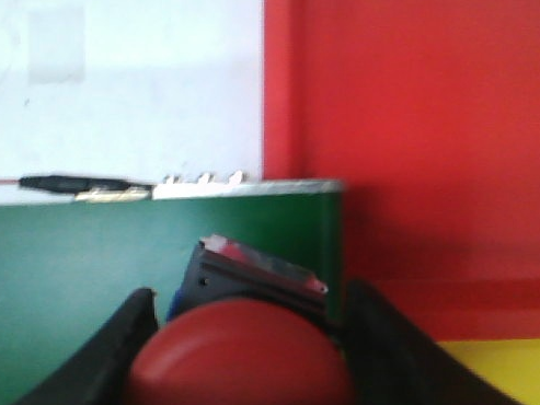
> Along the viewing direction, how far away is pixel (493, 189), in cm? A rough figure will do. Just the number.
29
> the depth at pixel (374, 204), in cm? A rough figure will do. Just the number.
28
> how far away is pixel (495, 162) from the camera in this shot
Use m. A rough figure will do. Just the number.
0.29
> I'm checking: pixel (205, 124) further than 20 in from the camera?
No.
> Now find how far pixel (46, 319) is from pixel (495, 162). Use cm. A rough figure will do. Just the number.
23
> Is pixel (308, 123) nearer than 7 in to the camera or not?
No.
